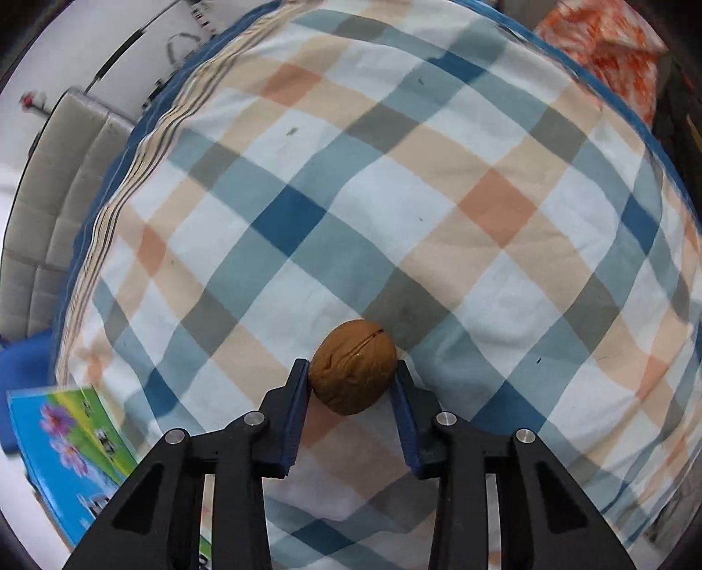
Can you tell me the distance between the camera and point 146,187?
15.6 centimetres

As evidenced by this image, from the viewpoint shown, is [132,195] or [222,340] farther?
[132,195]

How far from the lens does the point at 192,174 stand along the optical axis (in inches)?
5.81

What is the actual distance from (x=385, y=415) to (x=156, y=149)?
0.827 feet

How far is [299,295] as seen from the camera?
0.428ft

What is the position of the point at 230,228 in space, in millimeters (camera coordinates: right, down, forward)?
(-67, -40, 140)

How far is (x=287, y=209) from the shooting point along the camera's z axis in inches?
5.26

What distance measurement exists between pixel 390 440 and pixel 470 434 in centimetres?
5.8

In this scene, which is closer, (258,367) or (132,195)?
(258,367)

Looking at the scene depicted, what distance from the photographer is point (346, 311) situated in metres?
0.12

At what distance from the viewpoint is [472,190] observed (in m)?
0.12

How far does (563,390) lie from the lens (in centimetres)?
9.8

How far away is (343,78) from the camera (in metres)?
0.13

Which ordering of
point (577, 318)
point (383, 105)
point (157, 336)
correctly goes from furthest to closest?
point (157, 336) → point (383, 105) → point (577, 318)

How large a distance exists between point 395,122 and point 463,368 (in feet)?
0.43

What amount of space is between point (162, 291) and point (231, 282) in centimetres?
5.9

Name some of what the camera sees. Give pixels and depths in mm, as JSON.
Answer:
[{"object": "brown walnut", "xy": [353, 373], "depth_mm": 96}, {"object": "checked cloth", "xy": [395, 198], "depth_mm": 124}]

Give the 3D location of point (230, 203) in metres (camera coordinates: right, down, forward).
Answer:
(-0.069, -0.055, 0.141)
